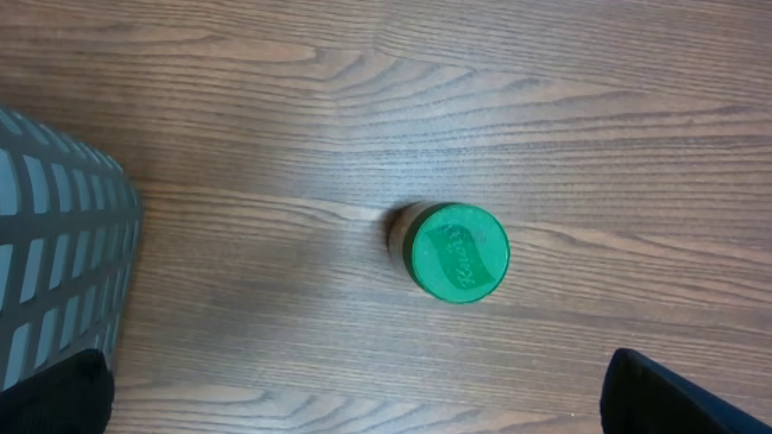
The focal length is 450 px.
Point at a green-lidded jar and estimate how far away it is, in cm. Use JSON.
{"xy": [449, 243], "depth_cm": 29.2}
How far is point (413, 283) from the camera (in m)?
0.38
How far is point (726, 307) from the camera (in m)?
0.39
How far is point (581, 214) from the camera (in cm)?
38.3
